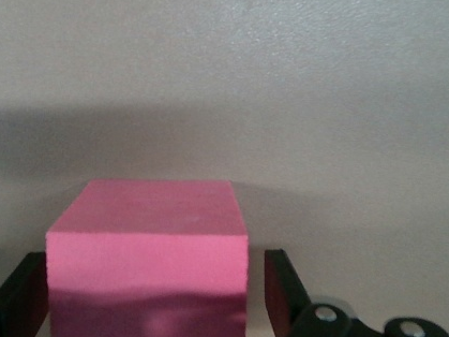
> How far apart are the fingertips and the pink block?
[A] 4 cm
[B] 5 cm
[B]
